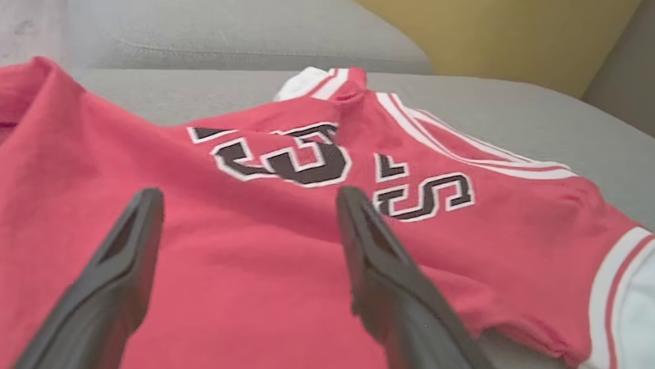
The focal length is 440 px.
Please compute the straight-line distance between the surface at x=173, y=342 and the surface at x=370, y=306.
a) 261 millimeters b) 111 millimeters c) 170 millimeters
b
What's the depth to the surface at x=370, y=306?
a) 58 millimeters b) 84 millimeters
b
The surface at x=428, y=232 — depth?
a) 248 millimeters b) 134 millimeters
a
